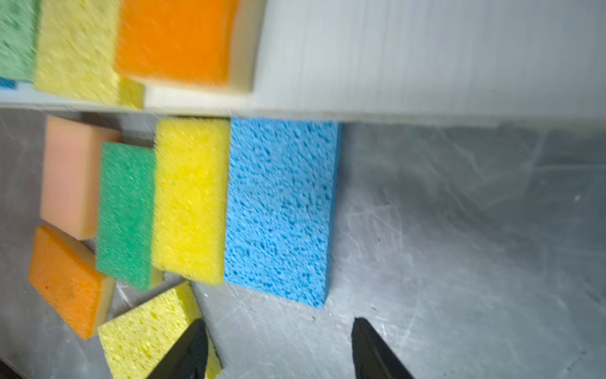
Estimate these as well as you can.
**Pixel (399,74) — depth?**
9.7 cm.

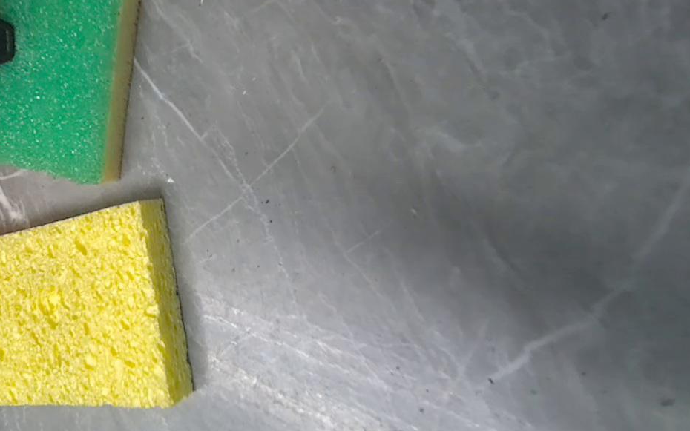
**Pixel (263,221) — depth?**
19.1 cm.

